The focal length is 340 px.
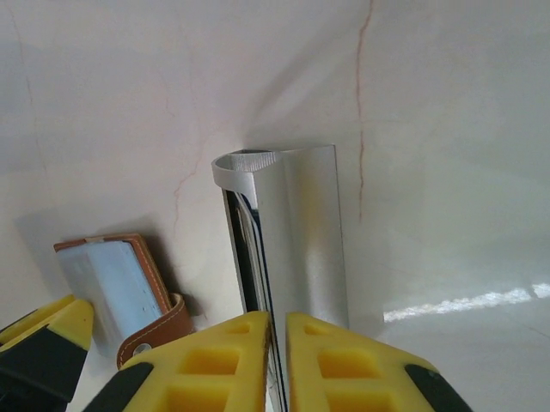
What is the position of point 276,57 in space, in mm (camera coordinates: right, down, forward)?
(1, -55, 124)

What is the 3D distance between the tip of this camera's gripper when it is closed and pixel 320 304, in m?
0.044

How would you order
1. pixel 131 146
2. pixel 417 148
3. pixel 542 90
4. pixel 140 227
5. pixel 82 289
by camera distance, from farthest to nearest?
pixel 82 289
pixel 140 227
pixel 131 146
pixel 417 148
pixel 542 90

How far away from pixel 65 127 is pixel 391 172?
22.5cm

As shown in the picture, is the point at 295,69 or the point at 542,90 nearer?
the point at 542,90

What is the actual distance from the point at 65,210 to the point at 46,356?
0.110m

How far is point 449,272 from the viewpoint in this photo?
0.110 metres

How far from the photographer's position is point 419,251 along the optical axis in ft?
0.374

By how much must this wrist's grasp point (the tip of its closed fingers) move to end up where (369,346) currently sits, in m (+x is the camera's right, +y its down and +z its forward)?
(0.019, -0.004, -0.023)

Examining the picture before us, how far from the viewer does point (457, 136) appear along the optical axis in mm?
97

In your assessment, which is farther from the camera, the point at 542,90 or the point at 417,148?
the point at 417,148

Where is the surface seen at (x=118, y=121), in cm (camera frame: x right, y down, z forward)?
(-9.0, -4.9, 19.4)

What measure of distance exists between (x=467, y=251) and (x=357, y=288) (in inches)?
1.71

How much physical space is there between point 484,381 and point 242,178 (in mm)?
107

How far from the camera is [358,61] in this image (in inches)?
4.22

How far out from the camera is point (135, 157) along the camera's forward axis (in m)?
0.194

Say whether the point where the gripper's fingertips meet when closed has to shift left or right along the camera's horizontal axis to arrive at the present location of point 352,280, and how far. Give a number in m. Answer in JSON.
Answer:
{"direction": "right", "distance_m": 0.030}

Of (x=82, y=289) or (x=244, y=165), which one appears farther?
(x=82, y=289)

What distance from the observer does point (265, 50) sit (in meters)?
0.125

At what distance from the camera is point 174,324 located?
0.197m

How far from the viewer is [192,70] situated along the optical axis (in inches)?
5.88

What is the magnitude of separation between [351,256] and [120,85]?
15.1 centimetres

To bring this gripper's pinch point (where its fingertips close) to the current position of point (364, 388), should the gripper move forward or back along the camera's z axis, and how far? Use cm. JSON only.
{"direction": "back", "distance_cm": 3.6}

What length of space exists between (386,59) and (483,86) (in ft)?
0.092

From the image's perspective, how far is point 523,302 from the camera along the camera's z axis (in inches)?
3.94

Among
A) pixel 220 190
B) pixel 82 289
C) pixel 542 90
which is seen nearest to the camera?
pixel 542 90

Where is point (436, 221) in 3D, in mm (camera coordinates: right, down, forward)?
(53, 5, 108)
